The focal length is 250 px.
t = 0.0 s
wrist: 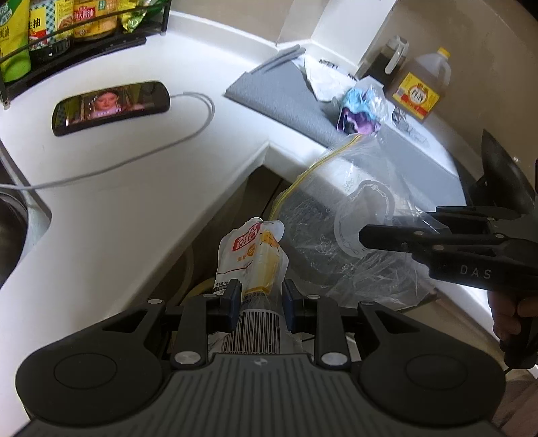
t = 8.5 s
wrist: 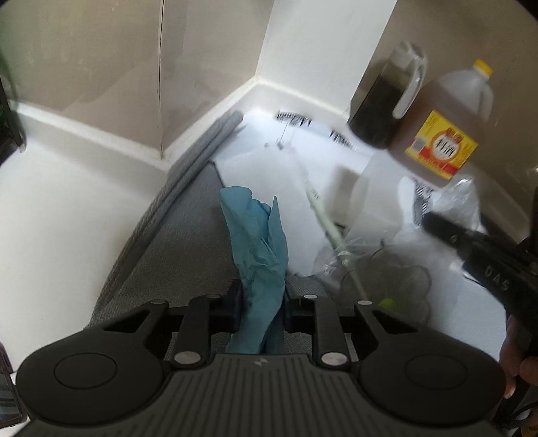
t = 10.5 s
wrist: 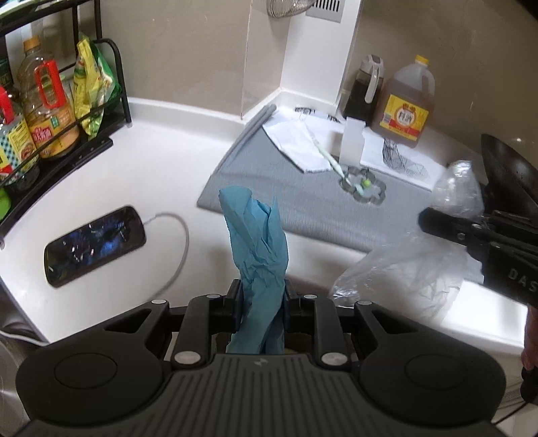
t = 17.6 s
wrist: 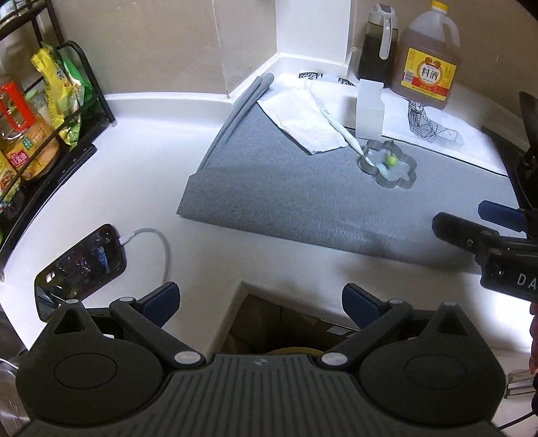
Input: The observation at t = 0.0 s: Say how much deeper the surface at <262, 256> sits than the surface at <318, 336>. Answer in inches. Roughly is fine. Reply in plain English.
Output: The surface at <262, 256> is 3 inches farther back.
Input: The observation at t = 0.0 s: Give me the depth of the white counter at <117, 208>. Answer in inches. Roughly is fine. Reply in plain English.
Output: 8 inches.
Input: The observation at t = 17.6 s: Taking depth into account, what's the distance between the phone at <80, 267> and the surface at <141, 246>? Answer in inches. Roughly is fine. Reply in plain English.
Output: Just about 4 inches.
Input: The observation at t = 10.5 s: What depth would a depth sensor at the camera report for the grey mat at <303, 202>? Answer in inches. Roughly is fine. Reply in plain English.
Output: About 14 inches.
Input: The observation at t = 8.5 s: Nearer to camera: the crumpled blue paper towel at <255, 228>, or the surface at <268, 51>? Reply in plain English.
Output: Should be the crumpled blue paper towel at <255, 228>.
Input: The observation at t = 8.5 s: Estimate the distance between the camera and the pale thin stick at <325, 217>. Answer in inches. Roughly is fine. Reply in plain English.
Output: About 10 inches.
